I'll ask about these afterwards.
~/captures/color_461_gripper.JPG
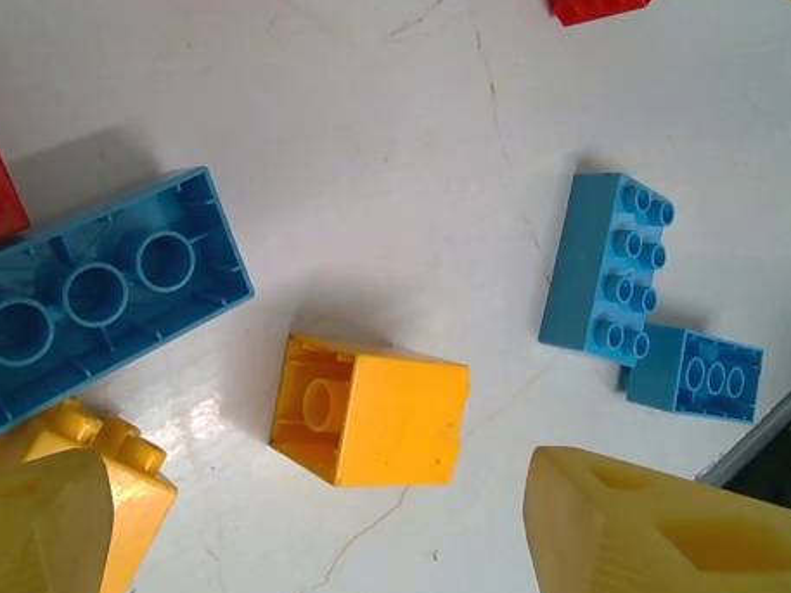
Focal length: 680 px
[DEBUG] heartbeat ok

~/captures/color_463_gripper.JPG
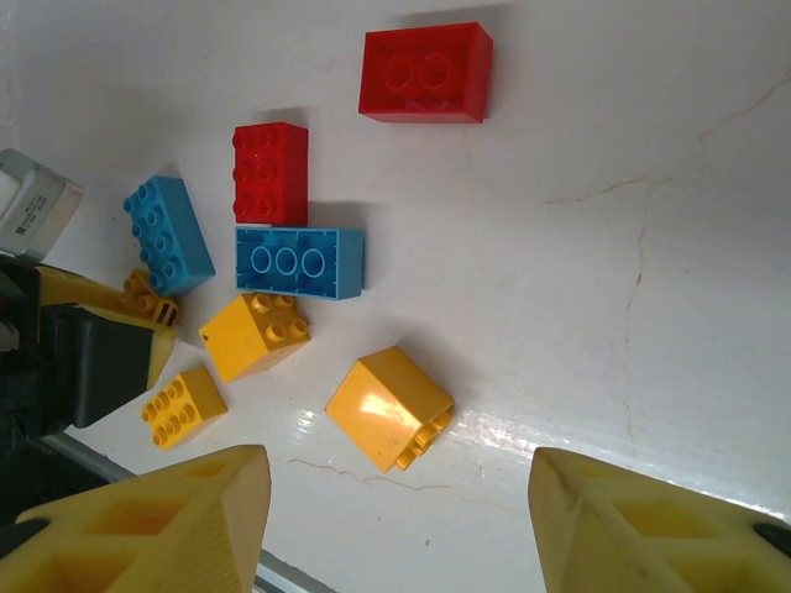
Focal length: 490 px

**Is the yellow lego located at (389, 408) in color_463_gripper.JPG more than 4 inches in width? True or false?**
False.

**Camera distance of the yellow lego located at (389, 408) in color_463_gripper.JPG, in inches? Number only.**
7.7

